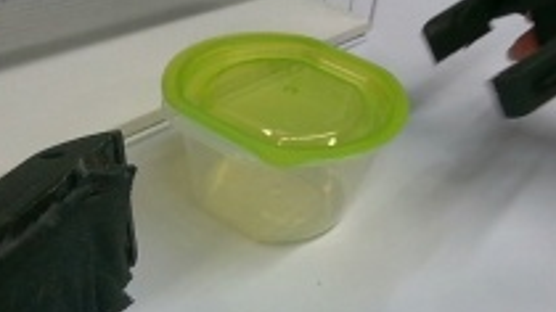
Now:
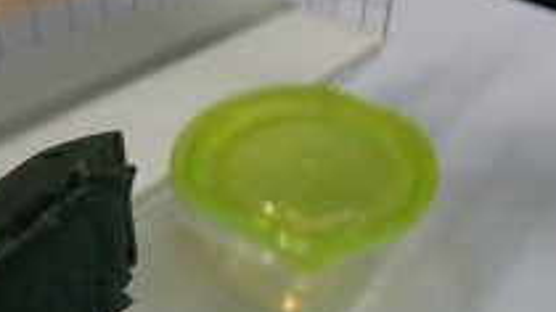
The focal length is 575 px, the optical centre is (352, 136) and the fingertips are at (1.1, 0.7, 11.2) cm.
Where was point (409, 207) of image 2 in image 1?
[379, 133]
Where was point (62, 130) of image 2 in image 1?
[61, 66]
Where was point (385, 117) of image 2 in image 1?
[362, 65]
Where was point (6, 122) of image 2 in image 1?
[8, 55]
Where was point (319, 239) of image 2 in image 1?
[296, 149]
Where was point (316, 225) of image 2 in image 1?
[294, 139]
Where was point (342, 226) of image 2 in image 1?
[317, 140]
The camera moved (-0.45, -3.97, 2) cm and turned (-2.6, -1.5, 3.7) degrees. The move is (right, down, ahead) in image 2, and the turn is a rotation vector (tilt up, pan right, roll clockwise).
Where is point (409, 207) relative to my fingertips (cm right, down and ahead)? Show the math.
Match in image 1: (379, 133)
Lens distortion: small
Without the rotation = (379, 133) rotated by (2.6, 1.5, -3.7) degrees = (393, 105)
Parallax in y = 105 - 207 = -102 px
Pixels from centre = 105 - 136 = -31 px
Depth = (focal length * move down - pixels from centre * move ahead) / parallax = (575 * (-3.97) - (-31) * 2) / (-102) = (-2282.75 - (-62)) / (-102) = -2220.75 / (-102) = 21.8 cm
Right of the camera = (x - centre x) * depth / focal length = (409 - 352) * 21.8 / 575 = 2.2 cm
Down from the camera = (y - centre y) * depth / focal length = (207 - 136) * 21.8 / 575 = 2.7 cm
Offset = (right, down, depth) - fingertips = (2.2, 2.7, 21.8) - (1.1, 0.7, 11.2) = (1.1, 2.0, 10.6) cm
Would the fingertips close on that exact spot? no
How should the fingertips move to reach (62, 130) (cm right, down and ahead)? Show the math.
Match in image 1: (61, 66)
Lens distortion: small
Without the rotation = (61, 66) rotated by (2.6, 1.5, -3.7) degrees = (73, 59)
Parallax in y = 59 - 130 = -71 px
Pixels from centre = 59 - 136 = -77 px
Depth = (focal length * move down - pixels from centre * move ahead) / parallax = (575 * (-3.97) - (-77) * 2) / (-71) = (-2282.75 - (-154)) / (-71) = -2128.75 / (-71) = 30.0 cm
Right of the camera = (x - centre x) * depth / focal length = (62 - 352) * 30.0 / 575 = -15.1 cm
Down from the camera = (y - centre y) * depth / focal length = (130 - 136) * 30.0 / 575 = -0.3 cm
Offset = (right, down, depth) - fingertips = (-15.1, -0.3, 30.0) - (1.1, 0.7, 11.2) = (-16.2, -1.0, 18.8) cm
Would the fingertips close on that exact spot? no
